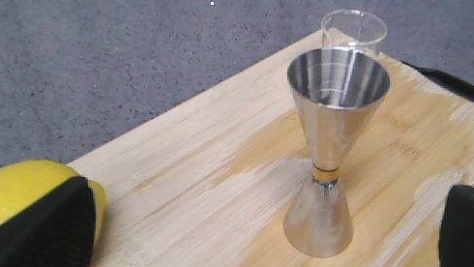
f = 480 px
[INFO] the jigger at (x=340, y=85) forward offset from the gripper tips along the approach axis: 12.4cm
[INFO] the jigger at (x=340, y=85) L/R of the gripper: right
